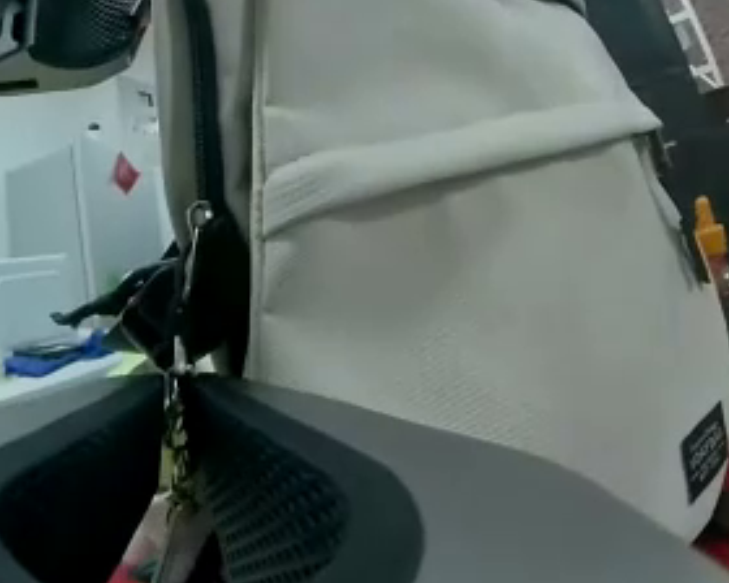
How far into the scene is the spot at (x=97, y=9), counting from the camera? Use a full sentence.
In this image, the depth of the spot at (x=97, y=9) is roughly 10.3 centimeters.
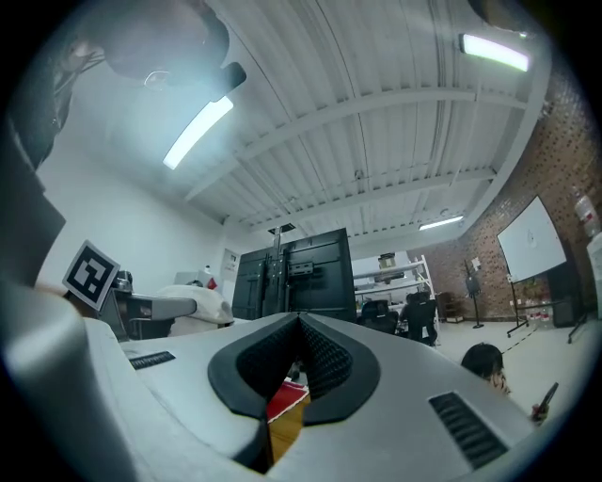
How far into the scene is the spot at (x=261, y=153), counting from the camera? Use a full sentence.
In this image, the depth of the spot at (x=261, y=153) is roughly 195.5 centimeters.
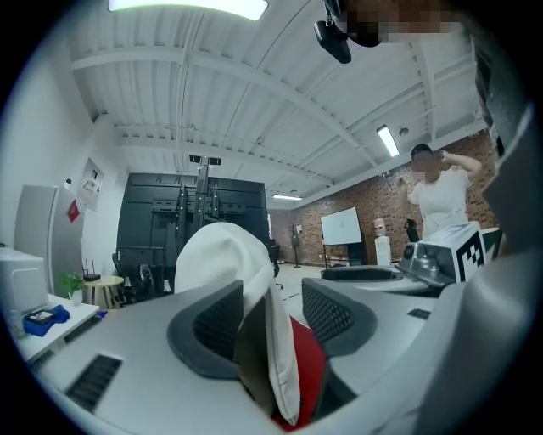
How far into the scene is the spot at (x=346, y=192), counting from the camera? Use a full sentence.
In this image, the depth of the spot at (x=346, y=192) is roughly 419.8 centimeters.
